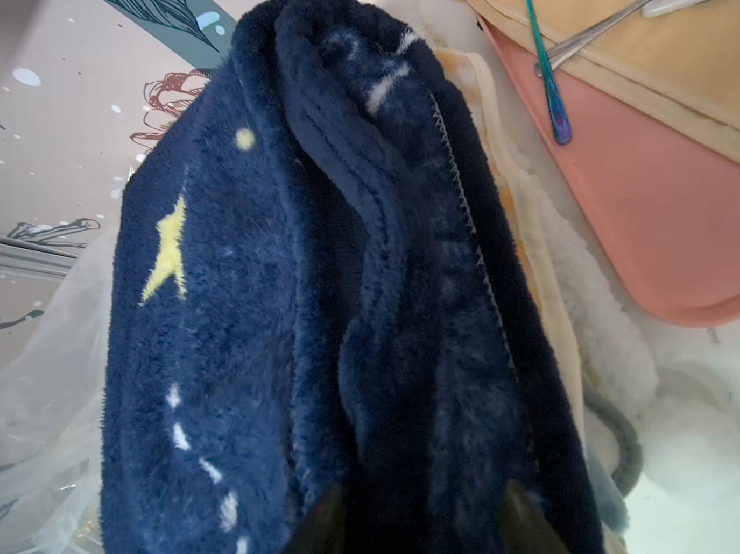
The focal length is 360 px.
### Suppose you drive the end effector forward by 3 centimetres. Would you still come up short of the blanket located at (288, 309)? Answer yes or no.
Yes.

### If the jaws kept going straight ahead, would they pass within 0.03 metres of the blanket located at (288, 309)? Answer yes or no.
No.

